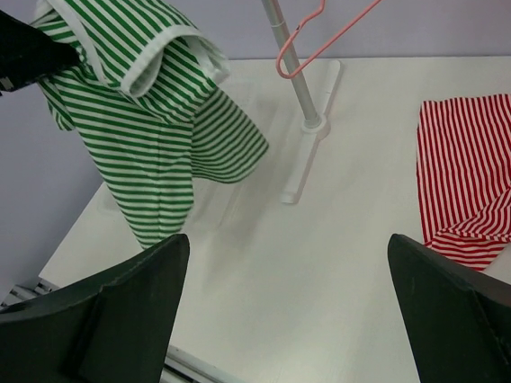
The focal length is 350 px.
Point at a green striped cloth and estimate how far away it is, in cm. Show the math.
Location: (148, 111)
Opposite edges: (78, 131), (208, 41)
Size in the image = √((208 - 78)² + (131 - 41)²) = 158 px
Physical size ≈ 16.8 cm
Depth = focal length · physical size / size in the image = 350 · 16.8 / 158 = 37.2 cm
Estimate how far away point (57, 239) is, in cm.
85.0
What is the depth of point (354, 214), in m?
0.604
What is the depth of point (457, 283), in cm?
9.1
